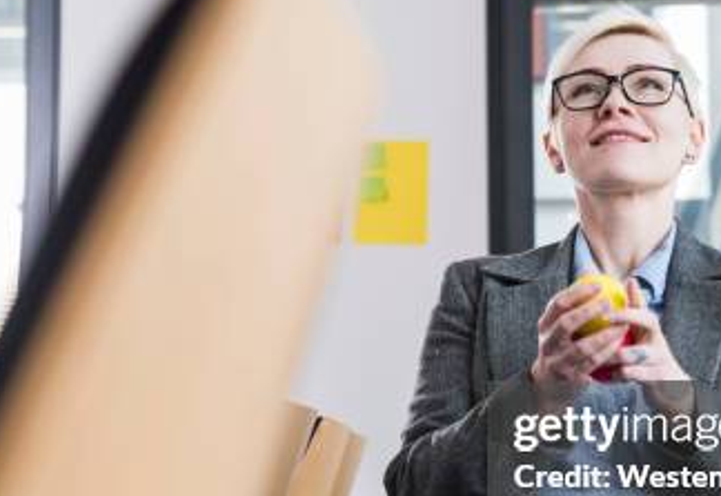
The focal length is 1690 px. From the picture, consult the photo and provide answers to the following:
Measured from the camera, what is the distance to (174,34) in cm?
47

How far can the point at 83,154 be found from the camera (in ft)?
1.49

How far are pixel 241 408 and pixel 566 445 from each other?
0.96 m

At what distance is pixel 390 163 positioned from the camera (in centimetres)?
424

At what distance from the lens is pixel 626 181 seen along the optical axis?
1.71 m

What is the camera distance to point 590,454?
1.54 metres

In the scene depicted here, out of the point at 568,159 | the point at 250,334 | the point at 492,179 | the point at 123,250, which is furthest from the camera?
the point at 492,179

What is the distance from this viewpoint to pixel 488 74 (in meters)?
4.28

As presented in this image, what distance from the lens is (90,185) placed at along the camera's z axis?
0.45 m

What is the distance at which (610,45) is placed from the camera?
175 centimetres

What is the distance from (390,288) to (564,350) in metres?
2.85

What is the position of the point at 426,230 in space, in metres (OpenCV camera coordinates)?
(0.16, -0.04, 4.21)

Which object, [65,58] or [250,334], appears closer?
[250,334]

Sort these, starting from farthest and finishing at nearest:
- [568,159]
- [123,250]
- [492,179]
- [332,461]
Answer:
[492,179] → [332,461] → [568,159] → [123,250]

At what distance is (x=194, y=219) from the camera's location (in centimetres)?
48

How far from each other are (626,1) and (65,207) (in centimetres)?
402

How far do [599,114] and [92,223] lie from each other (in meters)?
1.31

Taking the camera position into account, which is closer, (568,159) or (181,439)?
(181,439)

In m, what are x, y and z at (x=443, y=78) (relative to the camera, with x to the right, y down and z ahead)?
(0.21, -0.43, 4.28)

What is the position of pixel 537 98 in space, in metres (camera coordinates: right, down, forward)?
(0.45, -0.38, 4.32)

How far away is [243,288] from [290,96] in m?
0.06

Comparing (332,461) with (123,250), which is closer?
(123,250)

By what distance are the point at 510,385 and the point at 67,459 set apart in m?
1.03
